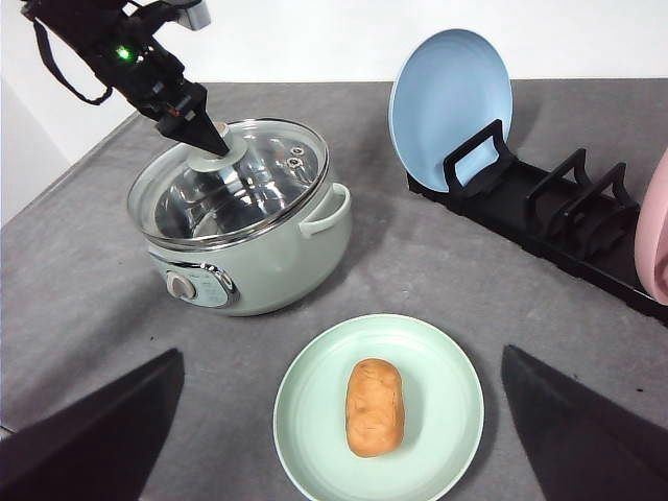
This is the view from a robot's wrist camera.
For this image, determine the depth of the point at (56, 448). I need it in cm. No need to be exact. 8 cm
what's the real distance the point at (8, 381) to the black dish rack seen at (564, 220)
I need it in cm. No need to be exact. 71 cm
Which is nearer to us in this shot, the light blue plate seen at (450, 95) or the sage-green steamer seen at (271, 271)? the sage-green steamer
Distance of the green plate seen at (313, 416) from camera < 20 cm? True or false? false
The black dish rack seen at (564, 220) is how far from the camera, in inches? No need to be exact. 20 in
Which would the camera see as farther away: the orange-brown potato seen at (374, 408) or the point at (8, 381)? the point at (8, 381)
